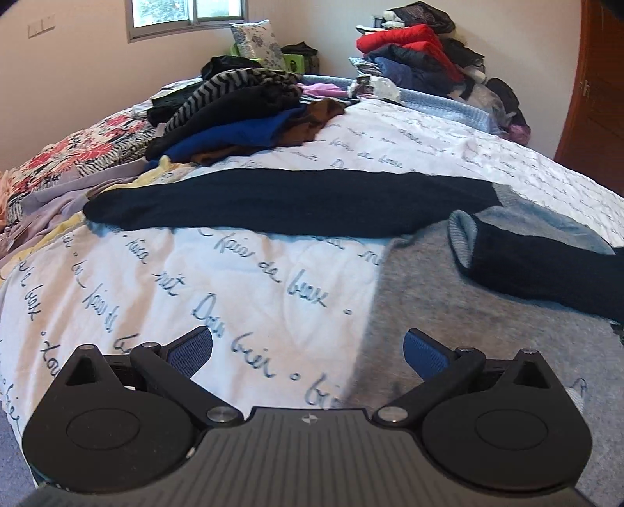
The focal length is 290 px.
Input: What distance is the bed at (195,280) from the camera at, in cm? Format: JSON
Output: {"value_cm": 22.6}
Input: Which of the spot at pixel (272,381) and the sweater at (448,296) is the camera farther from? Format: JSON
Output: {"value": "sweater at (448,296)"}
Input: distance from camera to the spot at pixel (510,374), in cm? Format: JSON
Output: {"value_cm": 6.9}
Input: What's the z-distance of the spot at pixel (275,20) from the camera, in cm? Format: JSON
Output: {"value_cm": 200.1}
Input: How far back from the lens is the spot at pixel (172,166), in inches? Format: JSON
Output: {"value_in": 16.0}
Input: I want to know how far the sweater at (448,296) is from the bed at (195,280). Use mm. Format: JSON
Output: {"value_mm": 205}
